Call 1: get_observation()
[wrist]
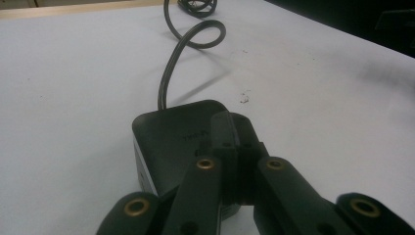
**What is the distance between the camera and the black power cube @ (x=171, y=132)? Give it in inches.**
Roughly 4.3 in from the viewpoint.

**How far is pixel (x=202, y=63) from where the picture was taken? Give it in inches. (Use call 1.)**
Roughly 11.2 in.

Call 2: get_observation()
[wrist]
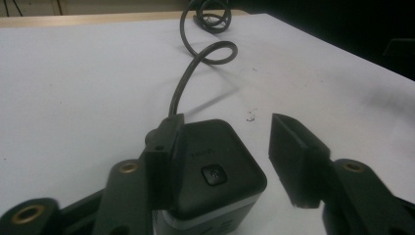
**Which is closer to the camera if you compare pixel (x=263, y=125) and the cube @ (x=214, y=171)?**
The cube @ (x=214, y=171) is closer to the camera.

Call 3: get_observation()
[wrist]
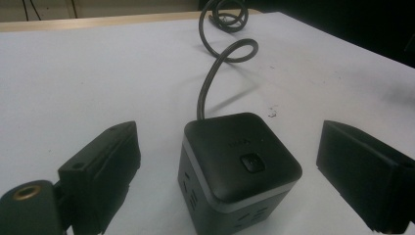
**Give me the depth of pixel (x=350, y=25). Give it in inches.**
It's roughly 25.9 in from the lens.

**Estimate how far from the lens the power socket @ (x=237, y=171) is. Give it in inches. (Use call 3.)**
It's 4.4 in away.

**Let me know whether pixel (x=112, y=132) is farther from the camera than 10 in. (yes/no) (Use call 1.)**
no

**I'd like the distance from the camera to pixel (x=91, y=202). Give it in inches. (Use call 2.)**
Depth: 2.6 in.

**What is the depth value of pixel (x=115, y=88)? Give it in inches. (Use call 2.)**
About 9.4 in from the camera.

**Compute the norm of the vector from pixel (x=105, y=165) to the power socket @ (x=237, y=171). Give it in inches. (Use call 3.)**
Around 2.8 in, point to point.

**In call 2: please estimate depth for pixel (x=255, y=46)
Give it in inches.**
Depth: 16.4 in.

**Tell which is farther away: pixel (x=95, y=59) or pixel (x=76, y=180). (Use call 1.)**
The more distant is pixel (x=95, y=59).

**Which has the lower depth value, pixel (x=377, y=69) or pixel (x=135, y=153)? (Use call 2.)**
That's pixel (x=135, y=153).

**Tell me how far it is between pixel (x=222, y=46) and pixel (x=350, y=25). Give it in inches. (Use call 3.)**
About 21.0 in apart.

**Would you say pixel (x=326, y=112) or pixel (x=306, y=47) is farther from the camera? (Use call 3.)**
Looks like pixel (x=306, y=47).

